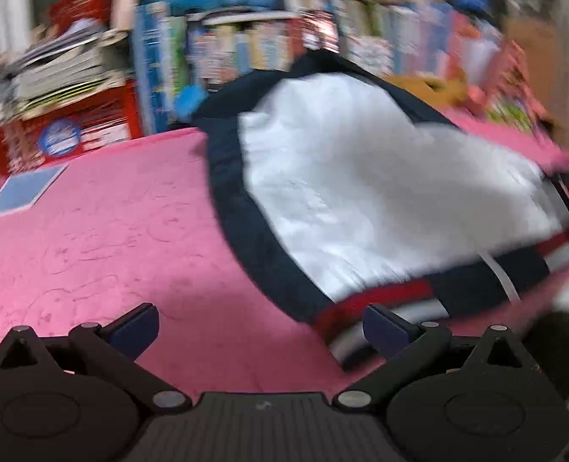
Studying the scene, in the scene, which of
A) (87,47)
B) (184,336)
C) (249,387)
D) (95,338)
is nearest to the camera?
(95,338)

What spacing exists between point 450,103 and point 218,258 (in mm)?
797

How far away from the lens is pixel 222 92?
421mm

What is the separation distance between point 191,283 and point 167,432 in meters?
0.207

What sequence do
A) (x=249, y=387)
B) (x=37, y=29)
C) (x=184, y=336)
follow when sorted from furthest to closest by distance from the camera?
(x=37, y=29), (x=184, y=336), (x=249, y=387)

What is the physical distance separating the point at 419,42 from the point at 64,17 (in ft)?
2.720

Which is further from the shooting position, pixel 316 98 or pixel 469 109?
pixel 469 109

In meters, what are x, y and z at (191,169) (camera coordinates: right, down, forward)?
(-0.135, -0.091, 0.443)

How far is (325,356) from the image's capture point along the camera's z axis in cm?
18.9

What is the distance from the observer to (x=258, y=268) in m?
0.254

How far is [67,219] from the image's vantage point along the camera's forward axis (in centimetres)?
34.2

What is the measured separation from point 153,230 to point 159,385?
274 millimetres

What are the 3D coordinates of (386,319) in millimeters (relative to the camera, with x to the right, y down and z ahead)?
(39, 34, 114)

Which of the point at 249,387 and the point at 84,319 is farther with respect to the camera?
the point at 84,319

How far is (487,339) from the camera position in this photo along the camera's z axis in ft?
0.254

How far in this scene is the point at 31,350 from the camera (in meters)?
0.063

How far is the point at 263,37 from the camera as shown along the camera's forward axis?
59.4 cm

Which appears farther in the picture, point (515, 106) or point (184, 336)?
point (515, 106)

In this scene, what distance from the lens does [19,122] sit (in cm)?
44.0

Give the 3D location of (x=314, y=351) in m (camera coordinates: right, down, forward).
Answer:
(0.020, 0.077, 0.192)

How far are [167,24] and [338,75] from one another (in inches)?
13.65

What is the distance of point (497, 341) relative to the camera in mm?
76

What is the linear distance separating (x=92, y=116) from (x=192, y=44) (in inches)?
9.77
